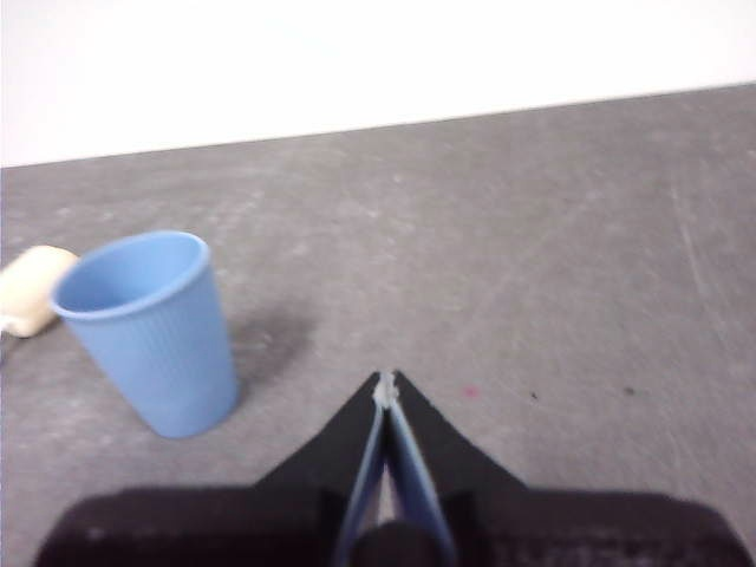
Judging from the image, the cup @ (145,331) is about 12 cm long.
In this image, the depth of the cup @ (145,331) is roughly 27 cm.
